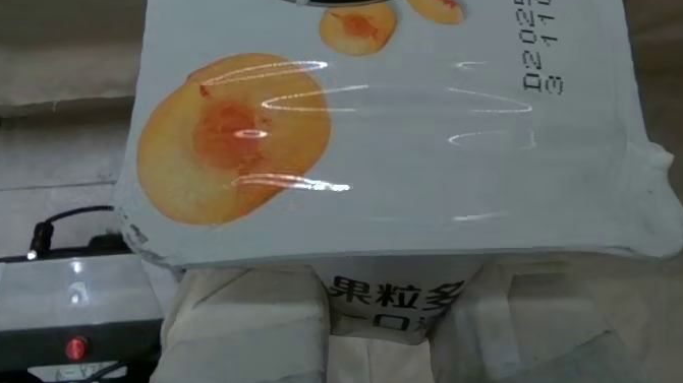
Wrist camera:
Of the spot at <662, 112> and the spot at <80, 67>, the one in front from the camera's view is the spot at <80, 67>.
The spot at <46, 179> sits 1108 mm from the camera.
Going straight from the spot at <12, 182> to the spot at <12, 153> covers 49 mm.
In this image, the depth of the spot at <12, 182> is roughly 1105 mm.
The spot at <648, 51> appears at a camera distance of 820 mm.
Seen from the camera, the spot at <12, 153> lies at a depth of 1099 mm.
